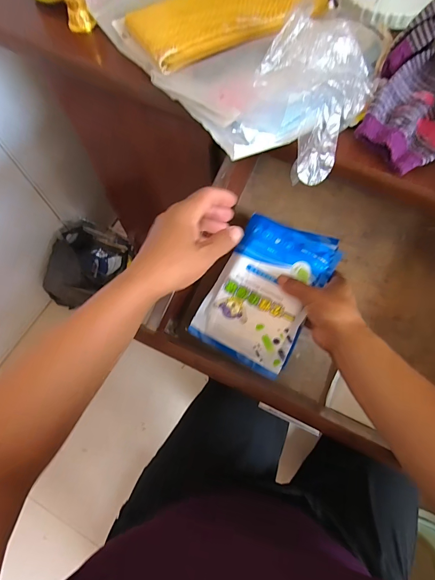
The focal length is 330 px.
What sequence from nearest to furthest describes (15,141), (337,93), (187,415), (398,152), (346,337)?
1. (337,93)
2. (398,152)
3. (346,337)
4. (187,415)
5. (15,141)

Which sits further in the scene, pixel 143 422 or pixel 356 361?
pixel 143 422

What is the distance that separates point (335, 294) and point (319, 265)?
0.060 m

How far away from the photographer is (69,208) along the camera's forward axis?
90.7cm

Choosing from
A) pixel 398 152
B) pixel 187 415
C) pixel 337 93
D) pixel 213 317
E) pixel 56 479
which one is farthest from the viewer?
pixel 56 479

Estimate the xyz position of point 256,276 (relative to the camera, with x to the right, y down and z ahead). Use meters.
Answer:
(0.050, -0.015, 0.418)

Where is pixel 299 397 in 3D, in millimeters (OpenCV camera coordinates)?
(107, 141, 420)

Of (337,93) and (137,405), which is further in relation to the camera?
(137,405)

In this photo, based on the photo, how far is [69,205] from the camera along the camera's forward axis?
903mm

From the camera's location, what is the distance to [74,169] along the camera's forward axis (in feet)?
2.864

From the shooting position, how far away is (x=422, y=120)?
30.4 cm

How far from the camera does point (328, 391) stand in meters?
0.424

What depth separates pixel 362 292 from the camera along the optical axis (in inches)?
17.59

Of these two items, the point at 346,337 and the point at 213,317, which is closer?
the point at 346,337

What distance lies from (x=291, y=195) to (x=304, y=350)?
0.723 ft

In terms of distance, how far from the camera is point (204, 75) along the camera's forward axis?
0.315 m

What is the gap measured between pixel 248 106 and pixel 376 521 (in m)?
0.490

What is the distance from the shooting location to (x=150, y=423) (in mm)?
917

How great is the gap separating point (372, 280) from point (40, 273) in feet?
2.760

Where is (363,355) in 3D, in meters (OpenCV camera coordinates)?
(0.141, 0.064, 0.313)

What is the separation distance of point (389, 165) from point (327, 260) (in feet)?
0.440

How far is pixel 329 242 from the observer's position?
420mm

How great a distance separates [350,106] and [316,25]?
0.062 m
